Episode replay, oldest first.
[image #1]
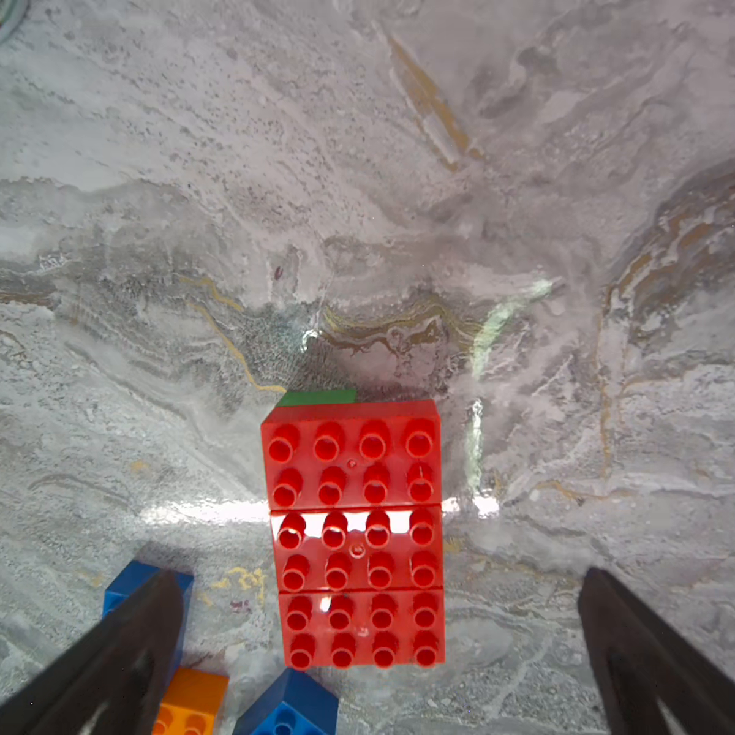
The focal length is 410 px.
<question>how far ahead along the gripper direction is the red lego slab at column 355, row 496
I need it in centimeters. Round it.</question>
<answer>5 cm more.</answer>
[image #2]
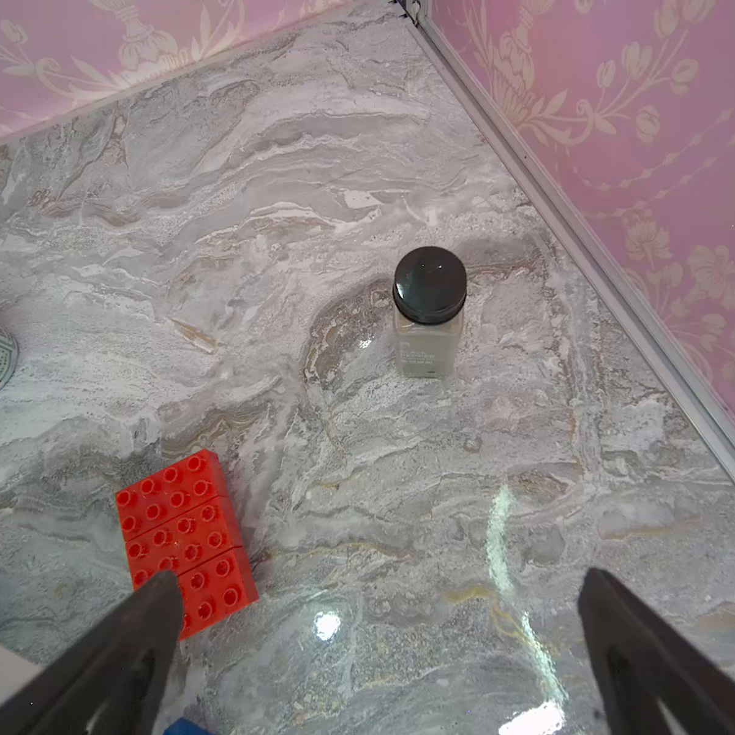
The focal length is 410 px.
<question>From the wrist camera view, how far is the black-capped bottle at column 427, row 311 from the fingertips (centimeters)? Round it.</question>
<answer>16 cm from the fingertips.</answer>
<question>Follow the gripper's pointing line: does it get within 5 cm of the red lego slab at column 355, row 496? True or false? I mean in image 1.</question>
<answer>True</answer>
